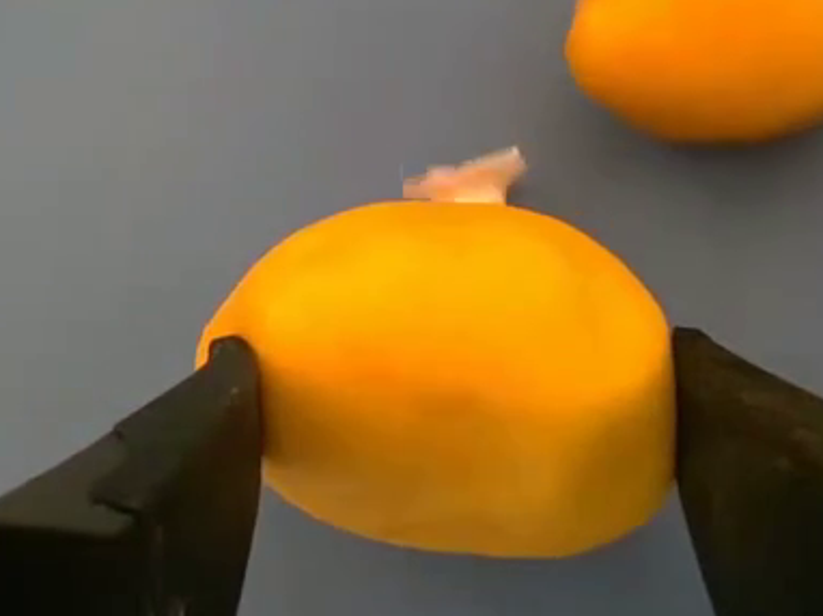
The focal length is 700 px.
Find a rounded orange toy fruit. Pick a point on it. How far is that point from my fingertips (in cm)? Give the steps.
Where the fingertips would meet: at (436, 378), depth ≈ 10.9 cm
Rounded orange toy fruit: at (455, 378), depth ≈ 9.3 cm
Ahead = object depth - fingertip depth = 9.3 - 10.9 = -1.6 cm
Right of the fingertips ≈ 0.1 cm
Down from the fingertips ≈ -0.3 cm
Distance = √(ahead² + right² + down²) = √((-1.6)² + 0.1² + (-0.3)²) = 1.6 cm
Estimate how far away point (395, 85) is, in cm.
17.3
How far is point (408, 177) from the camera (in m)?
0.162
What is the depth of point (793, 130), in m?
0.131
